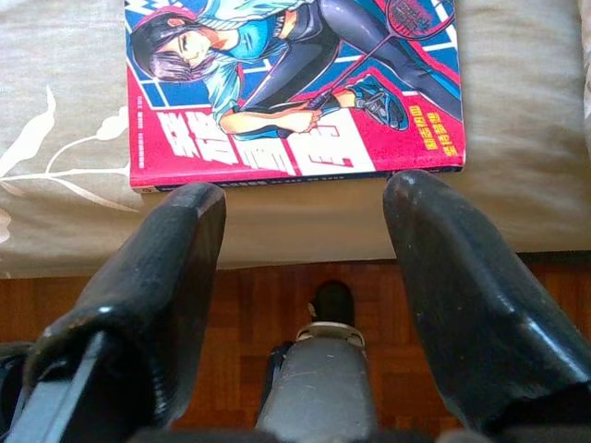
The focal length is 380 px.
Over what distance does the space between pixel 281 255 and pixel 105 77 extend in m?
0.176

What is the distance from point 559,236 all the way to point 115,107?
0.313 m

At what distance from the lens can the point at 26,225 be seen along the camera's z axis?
0.275m

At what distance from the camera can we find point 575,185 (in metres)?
0.223

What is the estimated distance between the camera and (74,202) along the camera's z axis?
0.262 metres

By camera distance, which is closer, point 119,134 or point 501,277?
point 501,277

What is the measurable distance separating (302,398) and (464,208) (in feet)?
0.615

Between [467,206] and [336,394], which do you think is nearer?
[467,206]

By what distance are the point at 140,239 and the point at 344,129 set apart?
18.2cm

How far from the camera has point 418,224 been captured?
0.079m

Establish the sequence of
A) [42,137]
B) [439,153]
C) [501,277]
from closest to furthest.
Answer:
[501,277] → [439,153] → [42,137]

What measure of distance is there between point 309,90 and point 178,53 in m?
0.092

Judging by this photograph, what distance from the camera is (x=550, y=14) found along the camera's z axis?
0.216m

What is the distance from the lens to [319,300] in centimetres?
66.1

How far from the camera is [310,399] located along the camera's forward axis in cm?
21.6

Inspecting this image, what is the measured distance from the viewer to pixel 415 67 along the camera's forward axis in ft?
0.724

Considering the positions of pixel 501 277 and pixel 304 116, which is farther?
pixel 304 116

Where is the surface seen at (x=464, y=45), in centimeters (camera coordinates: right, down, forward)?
(10.7, -10.7, 22.5)

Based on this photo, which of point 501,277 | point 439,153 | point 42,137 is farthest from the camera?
point 42,137

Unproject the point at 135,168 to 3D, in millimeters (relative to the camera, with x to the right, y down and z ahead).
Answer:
(-103, -32, 239)

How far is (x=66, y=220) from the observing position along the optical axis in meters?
0.269

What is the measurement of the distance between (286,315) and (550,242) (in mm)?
522

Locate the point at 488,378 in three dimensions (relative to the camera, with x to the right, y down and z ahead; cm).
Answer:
(3.2, 2.7, 6.0)
